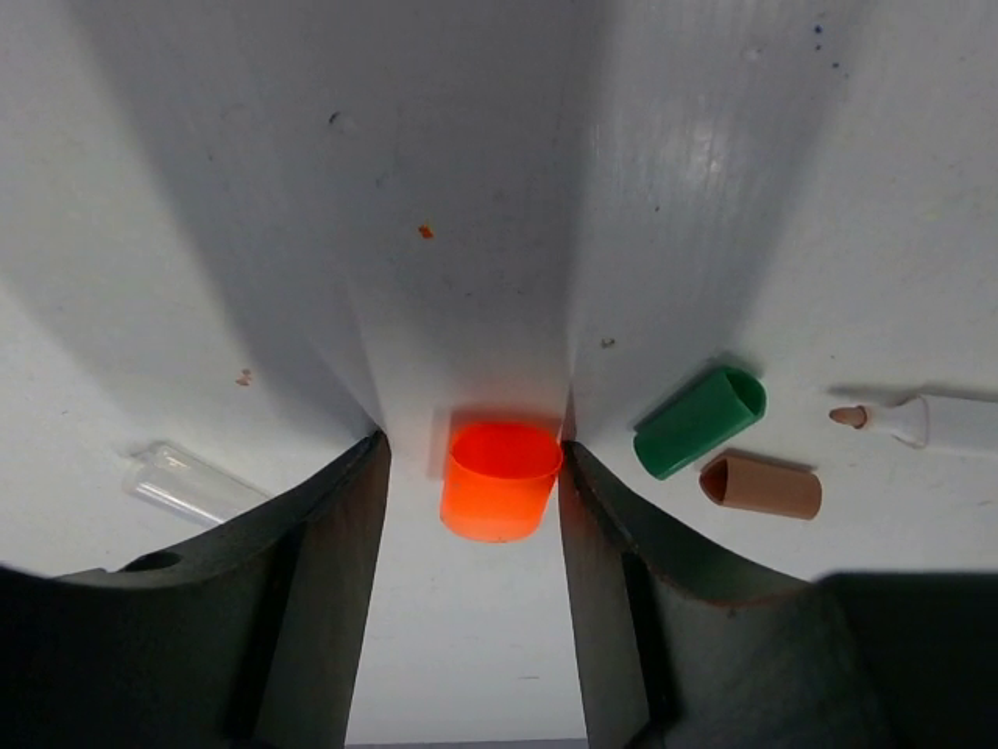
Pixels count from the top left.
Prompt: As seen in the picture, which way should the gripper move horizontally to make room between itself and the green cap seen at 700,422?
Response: left

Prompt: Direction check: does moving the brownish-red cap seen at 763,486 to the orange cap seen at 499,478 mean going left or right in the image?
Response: left

